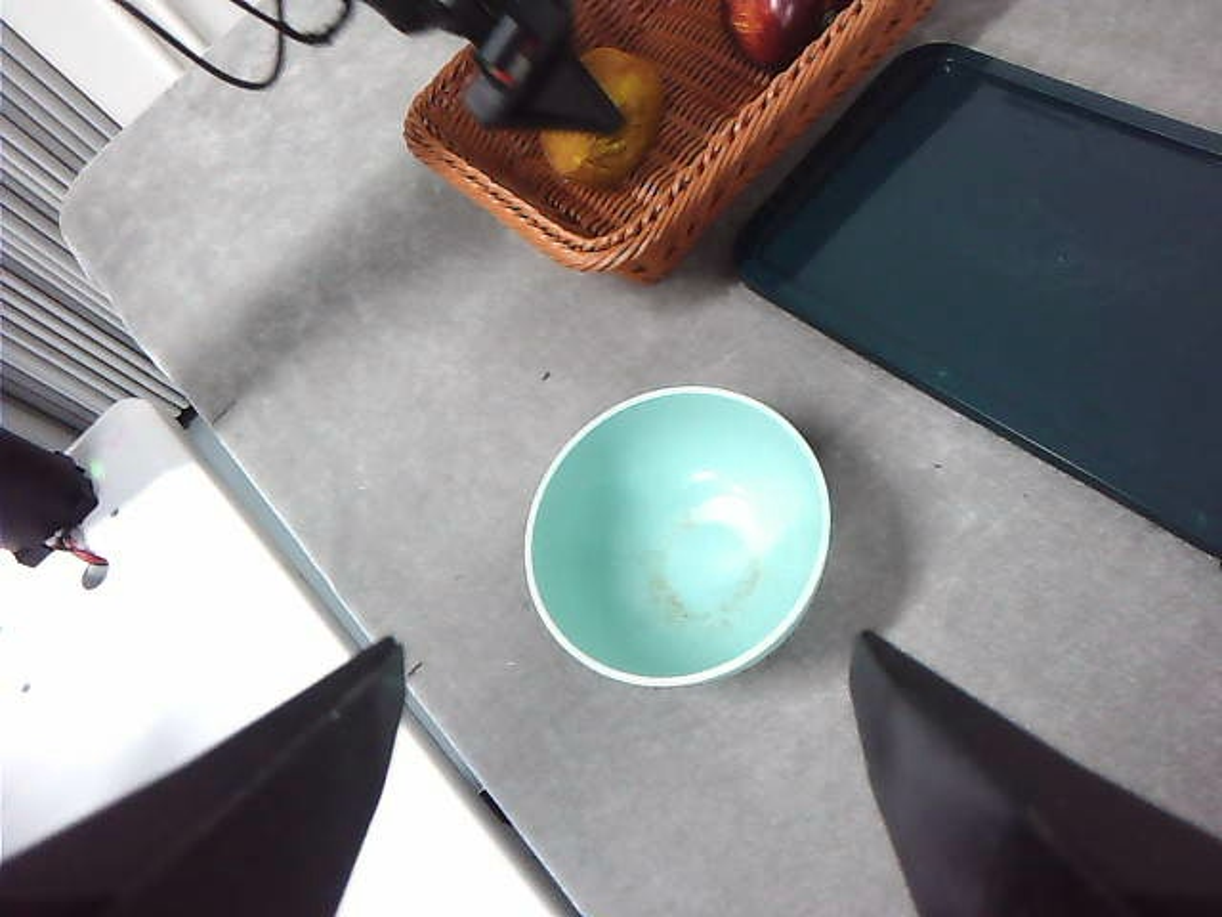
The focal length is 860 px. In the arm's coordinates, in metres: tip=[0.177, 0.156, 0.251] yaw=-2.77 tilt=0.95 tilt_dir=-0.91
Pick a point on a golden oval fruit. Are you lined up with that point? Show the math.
Golden oval fruit: at (638, 111)
Going straight down, the gripper lands at: (857, 838)
Gap right in the picture ~ -0.058 m
Gap up in the picture ~ 0.326 m
Picture right, in the arm's axes = (cos(yaw), sin(yaw)) = (cos(-2.77), sin(-2.77)) = (-0.932, -0.363)
Picture up, in the arm's axes = (-sin(yaw), cos(yaw)) = (0.363, -0.932)
Move = gap right * picture right + gap up * picture up = -0.058 * (-0.932, -0.363) + 0.326 * (0.363, -0.932) = (0.172, -0.283) m
Target = tip + move = (0.177, 0.156) + (0.172, -0.283) = (0.349, -0.127) m
Length of the move = sqrt(0.172**2 + (-0.283)**2) = 0.331 m
Lined up (within 0.02 m)? 0.331 >= 0.02, so no
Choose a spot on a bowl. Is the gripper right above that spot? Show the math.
Bowl: at (678, 537)
Going straight down, the gripper lands at: (857, 838)
Gap right in the picture ~ -0.061 m
Gap up in the picture ~ 0.121 m
Picture right, in the arm's axes = (cos(yaw), sin(yaw)) = (cos(-2.77), sin(-2.77)) = (-0.932, -0.363)
Picture up, in the arm's axes = (-sin(yaw), cos(yaw)) = (0.363, -0.932)
Move = gap right * picture right + gap up * picture up = -0.061 * (-0.932, -0.363) + 0.121 * (0.363, -0.932) = (0.101, -0.091) m
Target = tip + move = (0.177, 0.156) + (0.101, -0.091) = (0.278, 0.065) m
Length of the move = sqrt(0.101**2 + (-0.091)**2) = 0.136 m
Lined up (within 0.02 m)? 0.136 >= 0.02, so no
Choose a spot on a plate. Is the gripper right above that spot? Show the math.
Plate: at (1012, 251)
Going straight down, the gripper lands at: (857, 838)
Gap right in the picture ~ 0.097 m
Gap up in the picture ~ 0.233 m
Picture right, in the arm's axes = (cos(yaw), sin(yaw)) = (cos(-2.77), sin(-2.77)) = (-0.932, -0.363)
Picture up, in the arm's axes = (-sin(yaw), cos(yaw)) = (0.363, -0.932)
Move = gap right * picture right + gap up * picture up = 0.097 * (-0.932, -0.363) + 0.233 * (0.363, -0.932) = (-0.006, -0.252) m
Target = tip + move = (0.177, 0.156) + (-0.006, -0.252) = (0.171, -0.096) m
Length of the move = sqrt((-0.006)**2 + (-0.252)**2) = 0.252 m
Lined up (within 0.02 m)? 0.252 >= 0.02, so no
